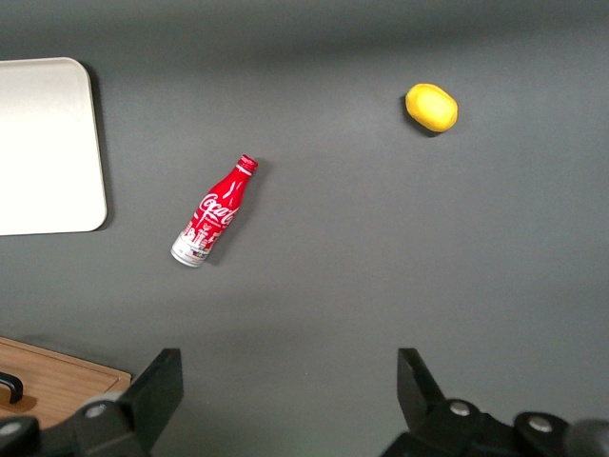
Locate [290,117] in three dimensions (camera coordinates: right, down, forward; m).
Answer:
(-0.028, -0.173, 0.568)

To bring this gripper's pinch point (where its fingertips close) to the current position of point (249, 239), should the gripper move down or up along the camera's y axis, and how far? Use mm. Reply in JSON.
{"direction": "up", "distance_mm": 36}

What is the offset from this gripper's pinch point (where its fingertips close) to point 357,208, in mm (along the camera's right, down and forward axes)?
(87, -85, 432)

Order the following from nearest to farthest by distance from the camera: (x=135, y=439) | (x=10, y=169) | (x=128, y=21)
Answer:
(x=135, y=439) < (x=128, y=21) < (x=10, y=169)

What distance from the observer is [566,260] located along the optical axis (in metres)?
0.59

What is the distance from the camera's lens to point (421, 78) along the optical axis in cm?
55.6

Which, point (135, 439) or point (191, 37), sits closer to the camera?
point (135, 439)

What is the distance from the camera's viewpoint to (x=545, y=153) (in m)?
0.57

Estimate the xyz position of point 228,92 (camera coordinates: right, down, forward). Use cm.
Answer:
(-12.3, -21.0, 56.4)

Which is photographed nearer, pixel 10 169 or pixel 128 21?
pixel 128 21

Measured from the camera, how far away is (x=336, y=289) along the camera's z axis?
0.61 meters

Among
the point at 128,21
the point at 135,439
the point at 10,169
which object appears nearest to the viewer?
the point at 135,439

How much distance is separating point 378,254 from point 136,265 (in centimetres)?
40.0

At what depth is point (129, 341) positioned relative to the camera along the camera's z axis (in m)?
0.63

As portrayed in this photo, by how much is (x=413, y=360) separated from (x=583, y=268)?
629 millimetres

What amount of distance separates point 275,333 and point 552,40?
2.067 ft

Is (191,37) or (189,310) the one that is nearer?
(191,37)

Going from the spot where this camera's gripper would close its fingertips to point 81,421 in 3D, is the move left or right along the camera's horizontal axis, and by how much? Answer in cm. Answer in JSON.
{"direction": "left", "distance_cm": 5.0}

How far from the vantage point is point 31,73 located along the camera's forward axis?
56.2 cm

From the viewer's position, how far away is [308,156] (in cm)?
57.7

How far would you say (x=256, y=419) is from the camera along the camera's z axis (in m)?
0.65

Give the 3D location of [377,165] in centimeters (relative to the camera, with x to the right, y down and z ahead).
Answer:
(10.8, -10.0, 57.7)

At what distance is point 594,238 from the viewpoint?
58.9cm

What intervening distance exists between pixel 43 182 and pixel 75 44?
0.22 m

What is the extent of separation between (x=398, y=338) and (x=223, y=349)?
29.9 cm

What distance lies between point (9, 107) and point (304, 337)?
59.8cm

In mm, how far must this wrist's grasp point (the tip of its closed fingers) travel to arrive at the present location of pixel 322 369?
512
